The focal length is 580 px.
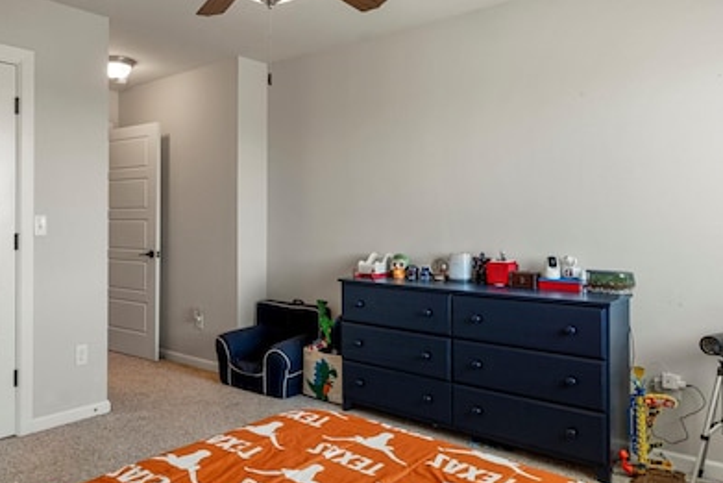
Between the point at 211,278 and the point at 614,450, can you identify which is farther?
the point at 211,278

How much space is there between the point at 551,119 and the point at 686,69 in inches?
26.1

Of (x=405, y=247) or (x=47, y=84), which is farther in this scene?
(x=405, y=247)

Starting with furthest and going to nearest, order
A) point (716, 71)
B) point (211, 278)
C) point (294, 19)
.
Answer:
point (211, 278)
point (294, 19)
point (716, 71)

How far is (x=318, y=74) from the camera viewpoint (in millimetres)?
4435

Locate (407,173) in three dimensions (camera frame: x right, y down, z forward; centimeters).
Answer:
(30, -47, 404)

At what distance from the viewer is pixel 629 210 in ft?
10.8

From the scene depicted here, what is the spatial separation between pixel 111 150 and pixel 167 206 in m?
0.79

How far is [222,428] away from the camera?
3383 millimetres

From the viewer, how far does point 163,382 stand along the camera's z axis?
4.28 meters

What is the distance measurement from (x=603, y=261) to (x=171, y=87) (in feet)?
12.1

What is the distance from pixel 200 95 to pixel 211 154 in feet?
1.74

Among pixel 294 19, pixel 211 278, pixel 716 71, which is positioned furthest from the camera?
pixel 211 278

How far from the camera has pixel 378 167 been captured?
4.17 m

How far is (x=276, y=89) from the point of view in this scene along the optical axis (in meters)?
4.67

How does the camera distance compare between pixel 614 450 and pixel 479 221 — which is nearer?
pixel 614 450

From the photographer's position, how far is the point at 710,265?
3114 millimetres

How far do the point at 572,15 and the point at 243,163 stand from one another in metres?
2.49

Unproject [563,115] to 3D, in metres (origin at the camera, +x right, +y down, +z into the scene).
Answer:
(1.12, -0.72, 3.47)

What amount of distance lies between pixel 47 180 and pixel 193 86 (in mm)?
1878

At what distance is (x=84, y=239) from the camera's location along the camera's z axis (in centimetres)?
342

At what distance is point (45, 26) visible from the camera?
315cm

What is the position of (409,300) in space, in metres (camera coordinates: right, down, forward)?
(0.26, 0.34, 3.49)
